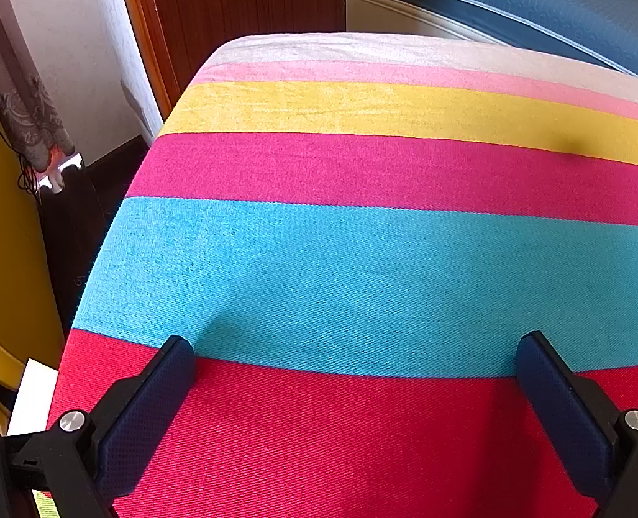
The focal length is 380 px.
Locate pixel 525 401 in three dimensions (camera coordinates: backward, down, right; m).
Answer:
(-0.096, 0.044, 0.060)

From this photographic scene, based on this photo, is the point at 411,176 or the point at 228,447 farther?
the point at 411,176

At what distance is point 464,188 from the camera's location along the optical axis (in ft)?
0.457

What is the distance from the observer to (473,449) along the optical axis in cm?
9.1

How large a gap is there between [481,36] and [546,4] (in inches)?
8.42

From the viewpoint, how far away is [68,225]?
0.899m

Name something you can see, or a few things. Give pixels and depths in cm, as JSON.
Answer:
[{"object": "blue bed", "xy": [601, 9], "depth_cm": 60.1}, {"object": "striped cloth", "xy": [415, 258], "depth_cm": 12.6}]

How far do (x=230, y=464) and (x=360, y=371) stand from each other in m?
0.047

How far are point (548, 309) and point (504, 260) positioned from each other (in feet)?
0.077

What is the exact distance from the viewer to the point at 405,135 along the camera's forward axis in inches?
6.16

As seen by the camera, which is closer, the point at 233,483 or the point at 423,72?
the point at 233,483

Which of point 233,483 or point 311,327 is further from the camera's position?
point 311,327

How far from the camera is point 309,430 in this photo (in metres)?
0.100

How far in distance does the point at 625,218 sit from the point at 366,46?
0.171 m

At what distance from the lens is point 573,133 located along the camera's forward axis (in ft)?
0.501

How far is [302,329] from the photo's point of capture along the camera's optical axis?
0.383 feet

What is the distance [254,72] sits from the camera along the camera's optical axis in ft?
0.637

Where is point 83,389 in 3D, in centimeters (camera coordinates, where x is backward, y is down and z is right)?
(-11.0, 4.6, -8.3)
